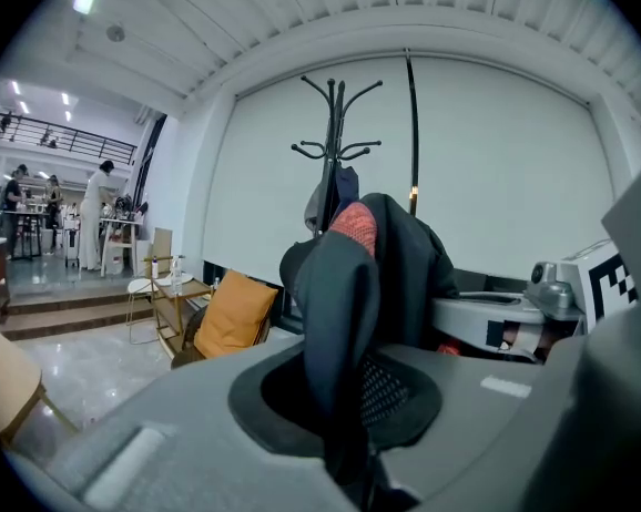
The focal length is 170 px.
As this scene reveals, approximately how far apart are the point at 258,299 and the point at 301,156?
3.077 feet

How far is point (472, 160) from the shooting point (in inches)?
24.02

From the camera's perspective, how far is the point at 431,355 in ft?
0.219

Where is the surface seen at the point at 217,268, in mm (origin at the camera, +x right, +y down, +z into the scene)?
(-1114, 141, 1670)

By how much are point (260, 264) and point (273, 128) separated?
1101 mm

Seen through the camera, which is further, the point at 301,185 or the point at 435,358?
the point at 301,185

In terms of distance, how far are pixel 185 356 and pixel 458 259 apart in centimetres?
150.9

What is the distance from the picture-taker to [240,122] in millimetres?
1325

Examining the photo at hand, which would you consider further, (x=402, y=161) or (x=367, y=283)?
(x=402, y=161)

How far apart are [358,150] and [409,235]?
97.4cm

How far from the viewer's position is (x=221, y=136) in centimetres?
139.1

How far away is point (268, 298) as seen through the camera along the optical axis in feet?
2.762

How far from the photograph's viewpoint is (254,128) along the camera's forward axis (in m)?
1.233

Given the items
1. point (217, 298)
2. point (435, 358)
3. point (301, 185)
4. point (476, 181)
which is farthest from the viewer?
point (301, 185)

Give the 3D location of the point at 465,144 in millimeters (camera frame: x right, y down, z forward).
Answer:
(779, -606, 619)

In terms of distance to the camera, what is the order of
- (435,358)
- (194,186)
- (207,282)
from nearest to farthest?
(435,358) < (194,186) < (207,282)

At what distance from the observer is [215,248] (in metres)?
1.405

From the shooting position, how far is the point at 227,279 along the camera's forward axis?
0.958 m

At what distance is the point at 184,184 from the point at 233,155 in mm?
581

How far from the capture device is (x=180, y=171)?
141.0cm

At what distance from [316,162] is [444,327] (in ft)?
3.592

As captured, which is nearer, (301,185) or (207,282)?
(301,185)

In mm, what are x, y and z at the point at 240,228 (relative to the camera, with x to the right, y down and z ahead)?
(-642, -214, 1260)
